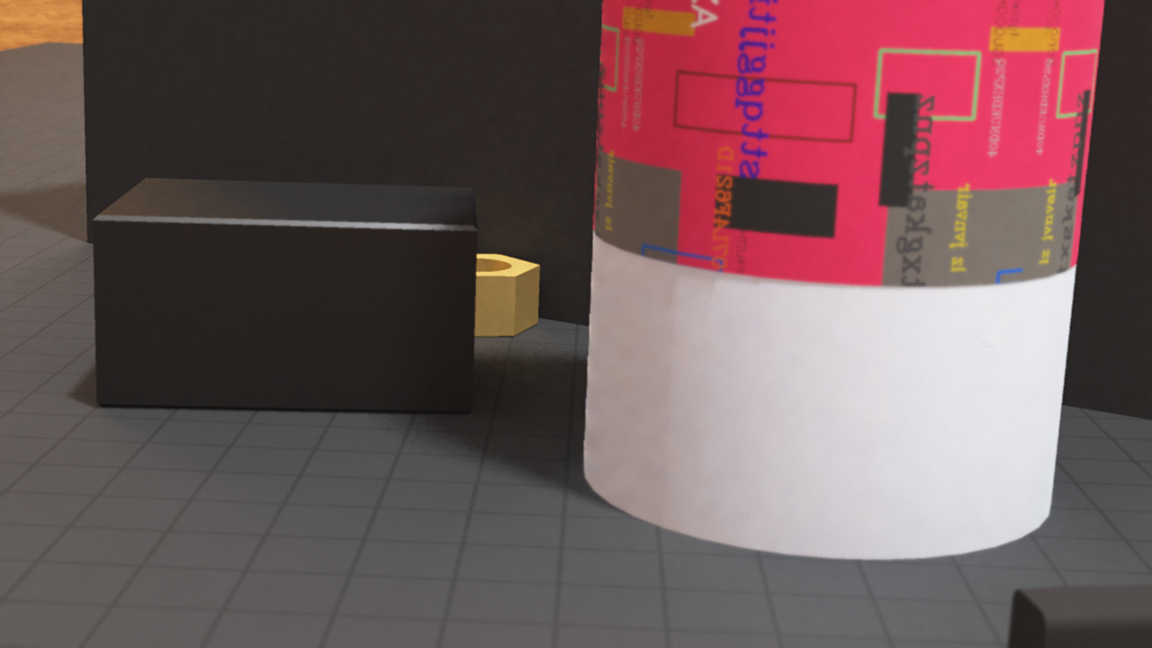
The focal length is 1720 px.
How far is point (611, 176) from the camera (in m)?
0.260
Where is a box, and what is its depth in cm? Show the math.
Position in the image: (286, 297)
Endpoints: (95, 292), (475, 299)
Apparent size = sqrt((475 - 95)^2 + (299 - 292)^2) = 380 px
Real size ≈ 6.7 cm
Distance from the camera = focal length * real size / apparent size = 1720 * 6.7 / 380 = 30.3 cm
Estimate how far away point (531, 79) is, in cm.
38.5
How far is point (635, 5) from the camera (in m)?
0.249
